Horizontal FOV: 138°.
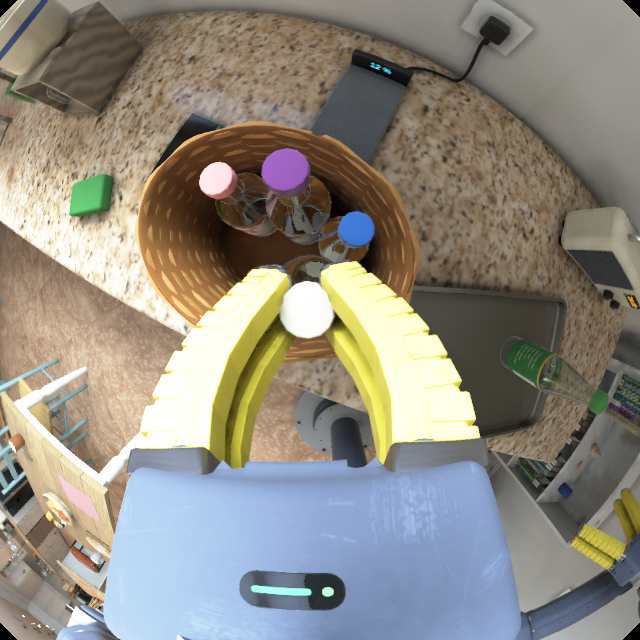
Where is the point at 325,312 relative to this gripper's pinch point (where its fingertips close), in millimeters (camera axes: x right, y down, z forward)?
(9, 6, -15)

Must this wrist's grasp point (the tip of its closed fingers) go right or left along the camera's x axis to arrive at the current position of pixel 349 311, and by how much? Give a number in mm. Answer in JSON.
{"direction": "right", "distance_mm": 19}

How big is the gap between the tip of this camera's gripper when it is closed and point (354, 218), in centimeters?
6.3

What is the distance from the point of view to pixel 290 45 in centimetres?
28.0

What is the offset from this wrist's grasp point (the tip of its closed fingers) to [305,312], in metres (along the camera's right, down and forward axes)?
(0.000, 0.006, -0.015)

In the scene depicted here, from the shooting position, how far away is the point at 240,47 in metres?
0.278

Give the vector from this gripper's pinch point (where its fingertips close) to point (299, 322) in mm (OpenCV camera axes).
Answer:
(-3, 11, -14)

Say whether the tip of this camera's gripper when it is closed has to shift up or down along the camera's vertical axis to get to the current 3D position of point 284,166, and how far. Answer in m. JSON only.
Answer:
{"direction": "up", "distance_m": 0.078}

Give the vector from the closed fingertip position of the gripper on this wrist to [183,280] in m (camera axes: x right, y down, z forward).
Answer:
(-0.130, -0.030, 0.093)

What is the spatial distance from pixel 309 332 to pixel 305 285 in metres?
0.024

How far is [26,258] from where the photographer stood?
1201 millimetres

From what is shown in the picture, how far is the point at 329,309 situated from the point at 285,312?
22mm

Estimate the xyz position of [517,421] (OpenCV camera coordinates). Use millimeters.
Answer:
(421, 217, 428)

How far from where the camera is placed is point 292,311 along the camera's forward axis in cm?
13.1

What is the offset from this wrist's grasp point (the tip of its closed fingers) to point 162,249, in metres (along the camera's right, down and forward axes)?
(-0.147, -0.059, 0.075)

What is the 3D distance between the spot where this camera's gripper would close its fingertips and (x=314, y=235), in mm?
143

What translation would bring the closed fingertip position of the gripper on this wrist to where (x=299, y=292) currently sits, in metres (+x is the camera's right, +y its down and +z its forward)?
(-0.003, -0.004, -0.017)

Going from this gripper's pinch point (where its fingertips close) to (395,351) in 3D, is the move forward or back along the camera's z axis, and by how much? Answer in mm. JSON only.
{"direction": "back", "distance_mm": 64}

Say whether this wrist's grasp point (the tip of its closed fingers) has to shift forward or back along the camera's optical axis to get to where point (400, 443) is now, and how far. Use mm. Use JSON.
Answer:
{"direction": "back", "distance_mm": 91}

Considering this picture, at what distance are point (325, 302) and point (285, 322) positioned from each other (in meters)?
0.022
